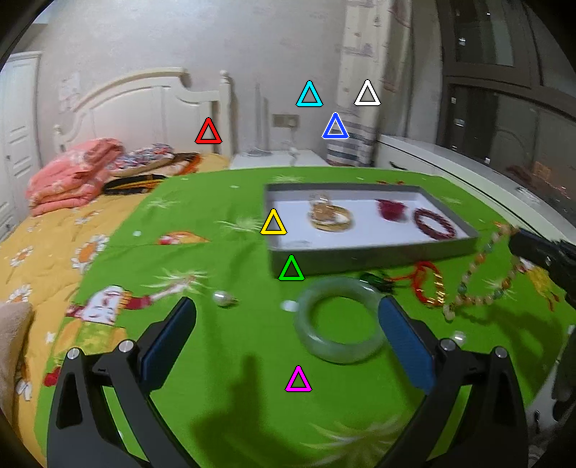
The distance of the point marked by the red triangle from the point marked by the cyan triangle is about 27 inches.
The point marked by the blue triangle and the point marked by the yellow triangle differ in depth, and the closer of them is the point marked by the yellow triangle.
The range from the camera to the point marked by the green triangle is 8 inches.
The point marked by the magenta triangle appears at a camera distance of 5 inches.
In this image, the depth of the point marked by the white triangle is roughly 35 inches.
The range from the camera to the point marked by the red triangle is 48 inches.
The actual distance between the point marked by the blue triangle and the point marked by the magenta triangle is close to 49 inches.
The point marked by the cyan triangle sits 48 inches from the camera.
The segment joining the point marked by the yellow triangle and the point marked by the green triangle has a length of 4 inches.
